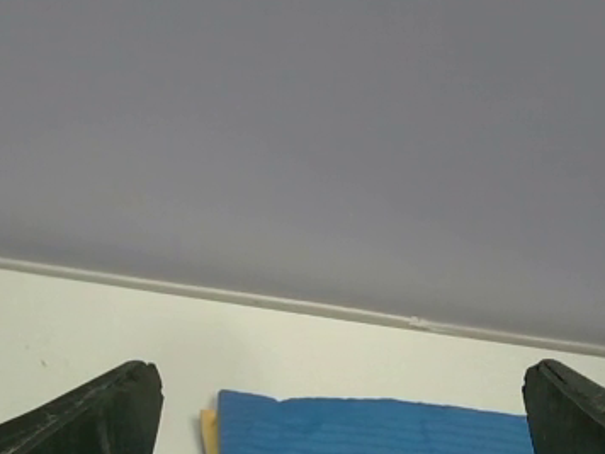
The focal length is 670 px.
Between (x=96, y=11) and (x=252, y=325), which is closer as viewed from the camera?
(x=96, y=11)

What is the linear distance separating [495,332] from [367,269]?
0.205 m

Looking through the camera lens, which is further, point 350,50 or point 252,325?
point 252,325

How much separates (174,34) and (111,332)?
0.292m

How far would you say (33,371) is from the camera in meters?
0.606

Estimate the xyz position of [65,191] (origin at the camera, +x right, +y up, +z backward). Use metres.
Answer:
(-0.242, 0.035, -0.718)

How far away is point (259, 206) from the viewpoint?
2.441 ft

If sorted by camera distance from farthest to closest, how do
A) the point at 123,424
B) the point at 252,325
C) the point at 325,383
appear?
the point at 252,325, the point at 325,383, the point at 123,424

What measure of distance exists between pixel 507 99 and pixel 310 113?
20.8 centimetres

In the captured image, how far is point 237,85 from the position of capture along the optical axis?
674 millimetres

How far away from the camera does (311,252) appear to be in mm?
780

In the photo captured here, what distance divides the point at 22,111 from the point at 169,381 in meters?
0.292

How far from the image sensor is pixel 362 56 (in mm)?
667

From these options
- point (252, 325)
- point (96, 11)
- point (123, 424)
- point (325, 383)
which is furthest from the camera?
point (252, 325)

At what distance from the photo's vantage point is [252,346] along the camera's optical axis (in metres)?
0.711

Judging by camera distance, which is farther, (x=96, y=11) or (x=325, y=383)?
(x=325, y=383)

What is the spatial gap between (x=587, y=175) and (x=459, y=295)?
8.30 inches

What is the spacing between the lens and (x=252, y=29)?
647 millimetres

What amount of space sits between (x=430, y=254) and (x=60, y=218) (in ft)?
1.366

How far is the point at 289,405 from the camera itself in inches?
24.69

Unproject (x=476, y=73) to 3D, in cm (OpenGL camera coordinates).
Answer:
(17.9, 15.5, -68.3)

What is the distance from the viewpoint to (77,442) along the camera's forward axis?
109 mm

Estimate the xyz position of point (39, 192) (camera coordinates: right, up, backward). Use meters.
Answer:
(-0.268, 0.033, -0.717)
